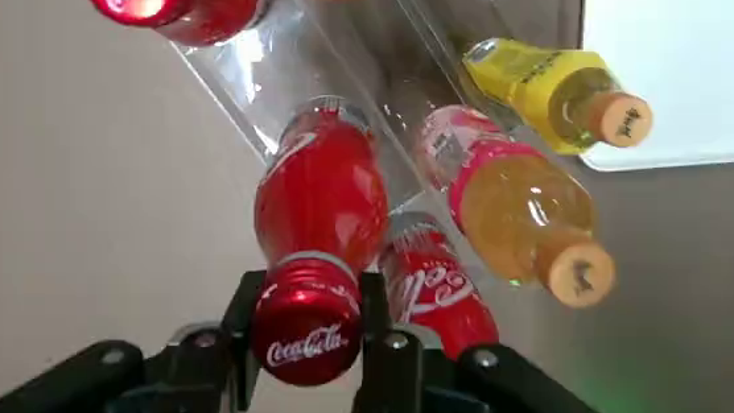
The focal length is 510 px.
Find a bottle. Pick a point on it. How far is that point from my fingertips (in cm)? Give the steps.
Where the fingertips would meet: at (315, 298), depth ≈ 15.6 cm
Bottle: at (565, 93), depth ≈ 31.0 cm
Forward = object depth - fingertip depth = 31.0 - 15.6 = 15.4 cm
Right of the fingertips ≈ 14.4 cm
Down from the fingertips ≈ -7.5 cm
Total distance = √(forward² + right² + down²) = √(15.4² + 14.4² + (-7.5)²) = 22.4 cm
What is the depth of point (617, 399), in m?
0.59
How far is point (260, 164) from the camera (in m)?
0.50
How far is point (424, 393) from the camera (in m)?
0.09
